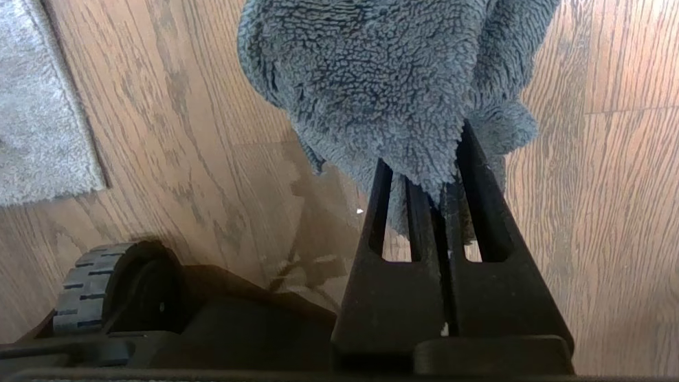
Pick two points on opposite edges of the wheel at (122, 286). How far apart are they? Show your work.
True size ≈ 13.1 cm
Edges: (62, 290), (180, 283)
Size in the image = √((180 − 62)² + (290 − 283)²) = 118 px
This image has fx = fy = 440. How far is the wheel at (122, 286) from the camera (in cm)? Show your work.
Depth = focal length × true size / size in the image = 440 × 13.1 / 118 = 48.8 cm
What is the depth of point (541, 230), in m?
0.517
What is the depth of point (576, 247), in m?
0.527
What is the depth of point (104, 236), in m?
0.533
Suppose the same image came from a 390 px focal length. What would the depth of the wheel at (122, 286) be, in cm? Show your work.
Depth = focal length × true size / size in the image = 390 × 13.1 / 118 = 43.3 cm
